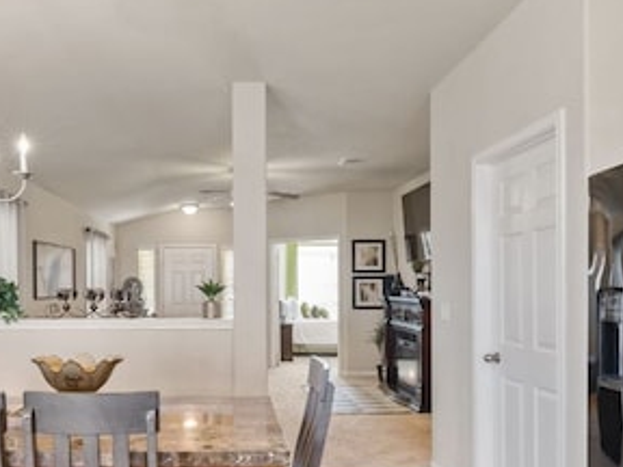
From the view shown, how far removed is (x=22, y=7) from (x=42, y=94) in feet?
4.02

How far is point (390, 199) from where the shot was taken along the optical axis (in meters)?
9.34

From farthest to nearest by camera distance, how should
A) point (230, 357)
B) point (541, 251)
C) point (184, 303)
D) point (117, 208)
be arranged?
1. point (184, 303)
2. point (117, 208)
3. point (230, 357)
4. point (541, 251)

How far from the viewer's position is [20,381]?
3.88 m

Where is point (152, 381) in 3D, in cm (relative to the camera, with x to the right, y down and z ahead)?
(-99, 92, 396)

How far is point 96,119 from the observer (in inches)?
185

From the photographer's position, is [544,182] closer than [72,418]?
No

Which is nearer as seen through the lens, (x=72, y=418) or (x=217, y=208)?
(x=72, y=418)

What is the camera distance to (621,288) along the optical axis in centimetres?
236

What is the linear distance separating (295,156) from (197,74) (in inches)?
108

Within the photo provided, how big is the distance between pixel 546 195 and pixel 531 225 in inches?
7.5

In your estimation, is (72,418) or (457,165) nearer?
(72,418)

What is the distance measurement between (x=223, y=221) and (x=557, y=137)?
8.14 m

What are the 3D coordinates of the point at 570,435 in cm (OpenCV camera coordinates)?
(103, 83, 279)

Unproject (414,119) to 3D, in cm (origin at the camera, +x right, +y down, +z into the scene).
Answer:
(76, -86, 539)

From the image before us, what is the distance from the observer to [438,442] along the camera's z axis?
4402 mm

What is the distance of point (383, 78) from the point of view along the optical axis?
4.30 m

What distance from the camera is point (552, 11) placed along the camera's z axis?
3021 mm

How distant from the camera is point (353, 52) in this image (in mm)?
3793

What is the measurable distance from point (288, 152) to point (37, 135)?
2.34m

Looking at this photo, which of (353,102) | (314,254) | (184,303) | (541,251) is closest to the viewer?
(541,251)

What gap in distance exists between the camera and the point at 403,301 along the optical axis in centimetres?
719

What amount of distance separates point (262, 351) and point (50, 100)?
209 cm
